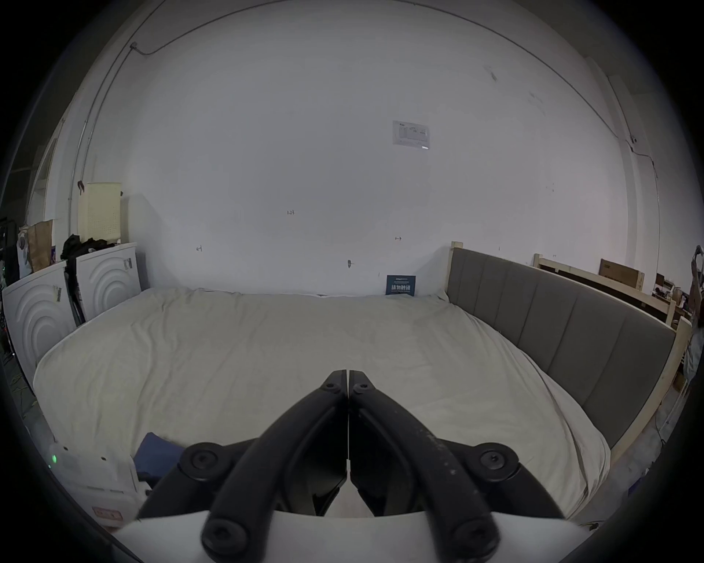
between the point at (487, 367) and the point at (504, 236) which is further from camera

The point at (504, 236).

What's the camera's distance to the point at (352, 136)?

98.8 centimeters.

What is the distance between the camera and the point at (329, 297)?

112.1 centimeters.

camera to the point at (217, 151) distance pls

95.2 centimeters.

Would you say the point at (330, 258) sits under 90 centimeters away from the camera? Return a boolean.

False

